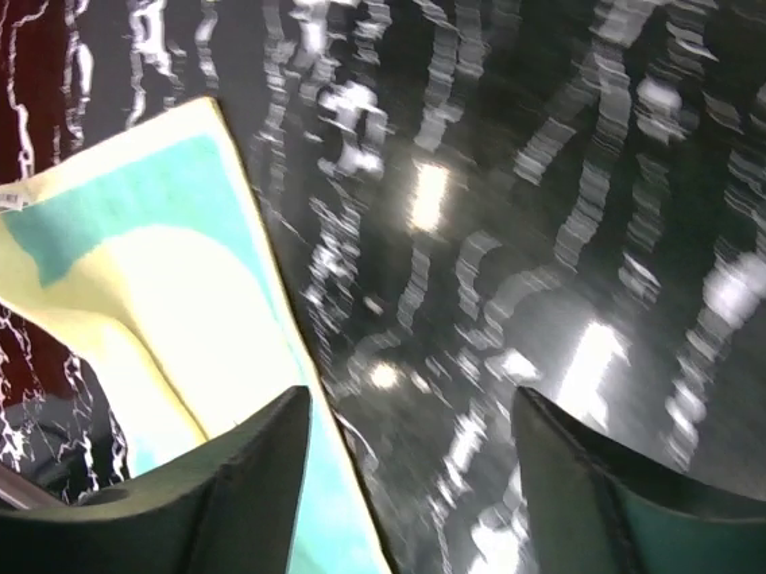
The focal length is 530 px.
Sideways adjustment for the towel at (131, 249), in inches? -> 7.2 left
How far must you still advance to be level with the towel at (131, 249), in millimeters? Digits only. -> 177
